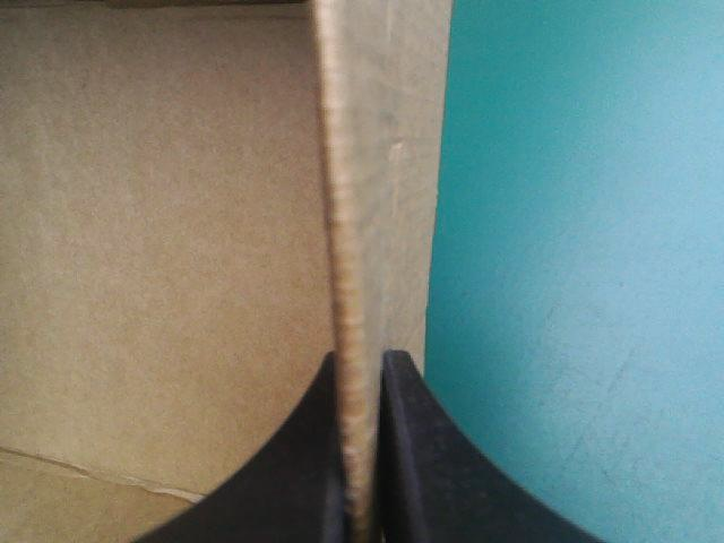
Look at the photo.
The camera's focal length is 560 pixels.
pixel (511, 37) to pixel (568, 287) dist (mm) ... 192
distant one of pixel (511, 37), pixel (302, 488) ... pixel (511, 37)
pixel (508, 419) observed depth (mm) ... 318
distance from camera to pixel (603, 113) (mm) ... 368
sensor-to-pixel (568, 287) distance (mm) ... 335
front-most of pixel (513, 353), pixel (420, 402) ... pixel (420, 402)
